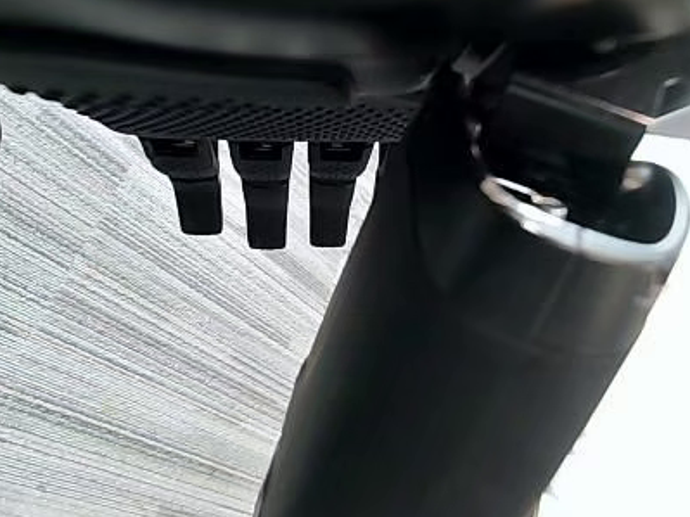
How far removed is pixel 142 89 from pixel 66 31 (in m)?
0.013

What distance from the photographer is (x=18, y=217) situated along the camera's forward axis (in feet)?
2.236

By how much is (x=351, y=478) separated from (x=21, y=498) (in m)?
0.782

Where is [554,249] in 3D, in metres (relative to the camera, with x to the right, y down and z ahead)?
(0.023, -0.001, 0.058)

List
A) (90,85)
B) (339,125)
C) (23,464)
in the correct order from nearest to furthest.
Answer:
(90,85), (339,125), (23,464)

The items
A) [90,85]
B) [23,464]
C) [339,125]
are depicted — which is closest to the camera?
[90,85]

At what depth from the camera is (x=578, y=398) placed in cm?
6.7

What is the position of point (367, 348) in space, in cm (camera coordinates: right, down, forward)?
(0.3, 1.2, 7.3)

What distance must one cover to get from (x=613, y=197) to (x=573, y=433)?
1.22 inches

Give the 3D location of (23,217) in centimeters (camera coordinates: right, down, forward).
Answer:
(-43.3, -5.6, 68.5)

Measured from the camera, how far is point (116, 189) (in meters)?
0.783

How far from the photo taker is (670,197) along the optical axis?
6.4 centimetres

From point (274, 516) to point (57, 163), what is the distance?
762 millimetres

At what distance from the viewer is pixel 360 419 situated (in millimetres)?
75

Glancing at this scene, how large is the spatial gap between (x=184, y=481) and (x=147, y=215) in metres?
0.440

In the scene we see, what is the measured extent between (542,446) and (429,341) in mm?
21

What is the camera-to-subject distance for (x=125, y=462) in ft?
2.581

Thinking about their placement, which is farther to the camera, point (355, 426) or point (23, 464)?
point (23, 464)

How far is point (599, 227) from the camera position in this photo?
65mm

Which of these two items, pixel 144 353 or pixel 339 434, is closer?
pixel 339 434

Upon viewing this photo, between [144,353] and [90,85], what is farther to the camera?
[144,353]

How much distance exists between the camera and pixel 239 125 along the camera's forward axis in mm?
88

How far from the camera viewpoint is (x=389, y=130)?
89 millimetres
